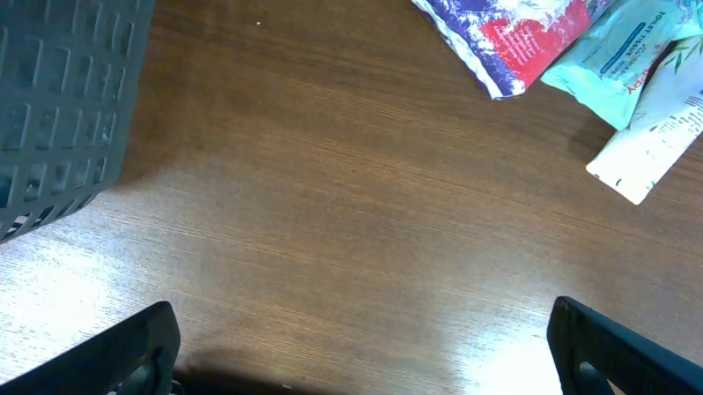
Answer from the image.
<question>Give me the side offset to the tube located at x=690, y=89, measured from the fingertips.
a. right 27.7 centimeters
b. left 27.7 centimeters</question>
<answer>a</answer>
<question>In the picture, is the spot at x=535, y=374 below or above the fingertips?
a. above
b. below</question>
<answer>b</answer>
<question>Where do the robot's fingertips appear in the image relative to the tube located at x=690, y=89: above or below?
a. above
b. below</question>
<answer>b</answer>
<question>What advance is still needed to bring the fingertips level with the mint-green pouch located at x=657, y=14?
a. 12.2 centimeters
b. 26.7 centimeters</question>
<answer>b</answer>
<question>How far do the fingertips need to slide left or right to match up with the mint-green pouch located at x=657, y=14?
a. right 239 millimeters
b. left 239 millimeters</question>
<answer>a</answer>
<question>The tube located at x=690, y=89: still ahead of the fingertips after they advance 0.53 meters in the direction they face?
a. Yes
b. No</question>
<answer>b</answer>
